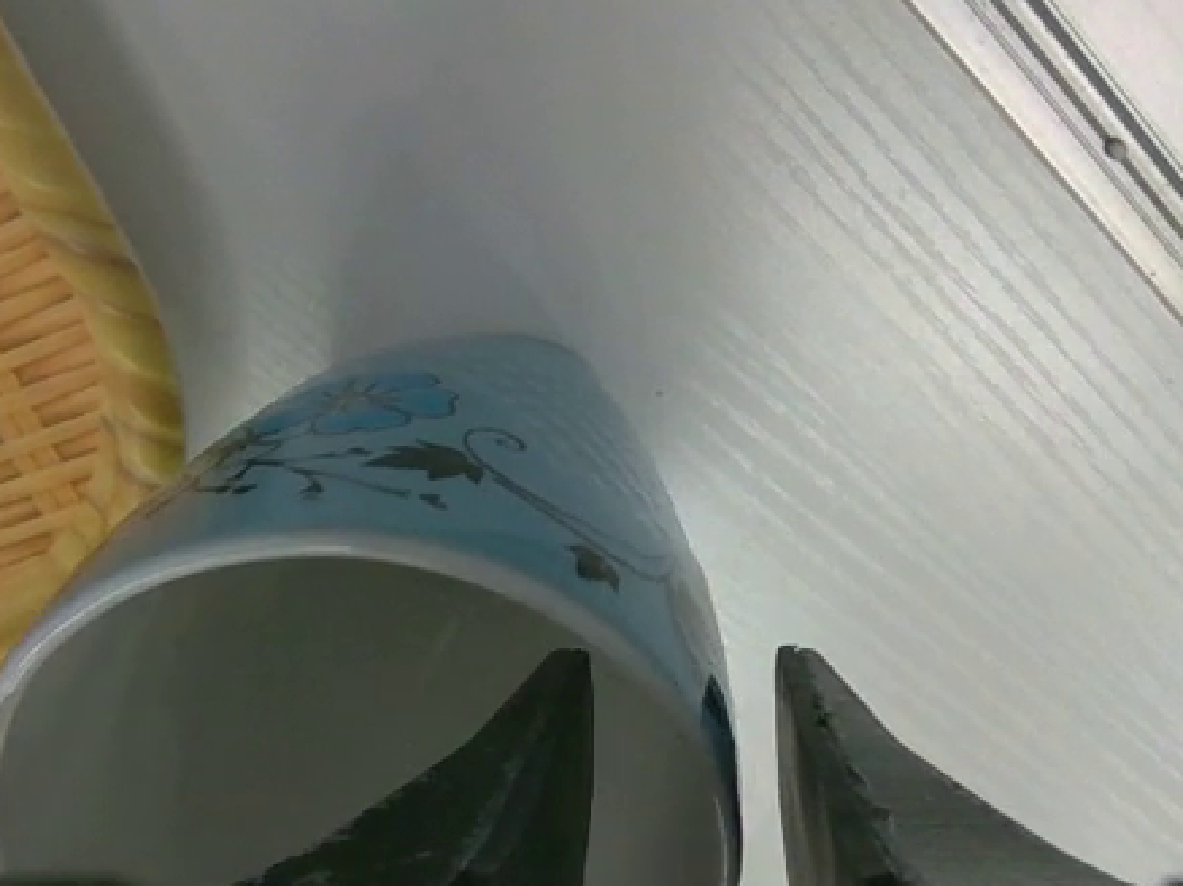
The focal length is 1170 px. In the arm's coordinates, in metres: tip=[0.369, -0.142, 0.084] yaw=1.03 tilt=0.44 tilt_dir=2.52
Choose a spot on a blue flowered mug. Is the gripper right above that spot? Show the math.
Blue flowered mug: pixel (417, 533)
Going straight down, the gripper lands at: (681, 670)
Gap right in the image ≈ -0.025 m
Gap up in the image ≈ 0.033 m
Image right, in the arm's axes = (cos(yaw), sin(yaw)) = (cos(1.03), sin(1.03)) = (0.515, 0.857)
Image up, in the arm's axes = (-sin(yaw), cos(yaw)) = (-0.857, 0.515)
Move = gap right × image right + gap up × image up = -0.025 × (0.515, 0.857) + 0.033 × (-0.857, 0.515) = (-0.041, -0.004) m
Goal = tip + move = (0.369, -0.142) + (-0.041, -0.004) = (0.328, -0.146) m
Distance to move = √((-0.041)² + (-0.004)²) = 0.041 m
Lined up (within 0.02 m)? 0.041 ≥ 0.02, so no
